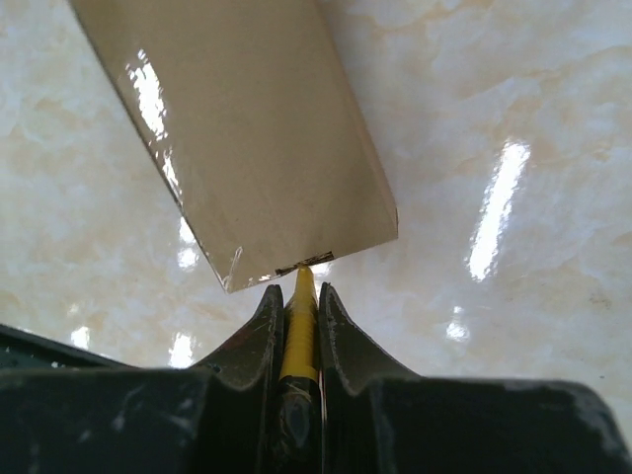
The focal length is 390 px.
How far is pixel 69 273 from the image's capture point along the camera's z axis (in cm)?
28.1

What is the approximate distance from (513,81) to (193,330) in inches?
9.71

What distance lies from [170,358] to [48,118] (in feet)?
0.60

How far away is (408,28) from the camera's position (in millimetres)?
192

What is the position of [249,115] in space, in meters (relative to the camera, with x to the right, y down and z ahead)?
(-0.032, -0.060, 0.186)

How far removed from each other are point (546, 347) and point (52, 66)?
34.3cm

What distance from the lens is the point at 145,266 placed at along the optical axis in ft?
0.87

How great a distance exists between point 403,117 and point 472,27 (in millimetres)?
52

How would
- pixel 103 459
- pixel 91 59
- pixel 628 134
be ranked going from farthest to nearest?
1. pixel 91 59
2. pixel 628 134
3. pixel 103 459

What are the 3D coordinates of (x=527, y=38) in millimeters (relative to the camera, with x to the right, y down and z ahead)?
(101, -97, 183)

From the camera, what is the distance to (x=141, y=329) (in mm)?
281

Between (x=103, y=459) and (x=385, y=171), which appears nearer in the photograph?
(x=103, y=459)

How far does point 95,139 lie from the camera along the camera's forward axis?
0.25 metres

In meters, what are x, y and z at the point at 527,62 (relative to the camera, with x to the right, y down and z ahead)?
(0.103, -0.086, 0.186)

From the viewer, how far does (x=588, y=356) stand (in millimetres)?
220

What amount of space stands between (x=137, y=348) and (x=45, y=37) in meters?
0.21

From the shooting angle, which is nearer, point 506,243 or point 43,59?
point 506,243

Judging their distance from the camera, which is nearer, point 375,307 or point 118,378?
point 118,378

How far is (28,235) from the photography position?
27.9cm

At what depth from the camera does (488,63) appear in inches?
7.46

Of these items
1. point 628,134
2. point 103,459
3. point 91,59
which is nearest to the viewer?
point 103,459

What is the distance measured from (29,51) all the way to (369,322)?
27.1cm

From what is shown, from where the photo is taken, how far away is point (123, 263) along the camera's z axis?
0.880 ft
